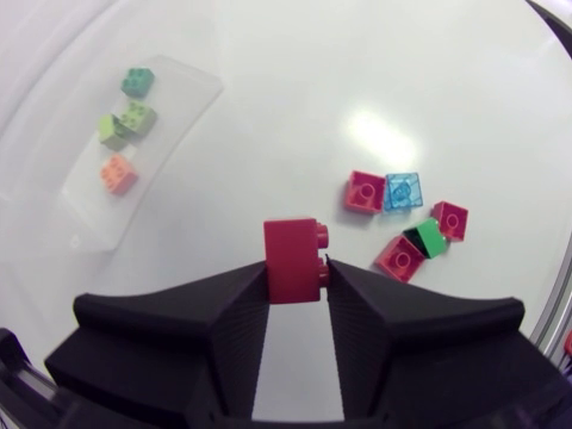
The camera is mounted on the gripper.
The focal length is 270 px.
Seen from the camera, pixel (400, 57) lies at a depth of 27.0 cm.
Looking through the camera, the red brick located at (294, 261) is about 10.1 cm away.
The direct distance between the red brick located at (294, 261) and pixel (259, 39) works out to 29.7 cm.
